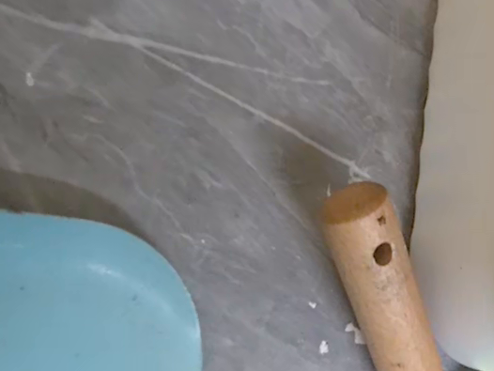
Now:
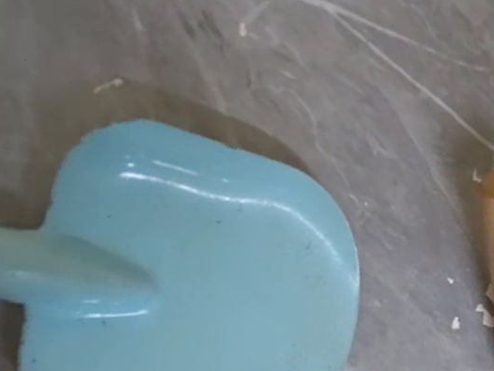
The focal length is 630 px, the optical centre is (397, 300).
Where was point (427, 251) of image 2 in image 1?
[281, 279]
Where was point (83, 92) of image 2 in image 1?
out of view
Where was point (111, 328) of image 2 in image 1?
out of view
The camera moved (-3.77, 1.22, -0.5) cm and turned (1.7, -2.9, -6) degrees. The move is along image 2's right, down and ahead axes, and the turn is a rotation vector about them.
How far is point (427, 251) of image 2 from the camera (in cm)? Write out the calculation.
Match in image 1: (281, 279)
Lens distortion: small
With the camera's turn undone = (281, 279) rotated by (-1.7, 2.9, 6) degrees = (316, 288)
Shift in x = 316 - 427 = -111 px
Pixels from centre = 316 - 397 = -81 px
Depth = (focal length × move right - pixels from centre × move ahead) / shift = (630 × (-3.77) - (-81) × (-0.5)) / (-111) = (-2375.1 - 40.5) / (-111) = -2415.6 / (-111) = 21.8 cm
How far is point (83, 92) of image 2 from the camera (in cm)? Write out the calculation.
Match in image 1: out of view, so can't triangulate
Depth ≈ 14.8 cm
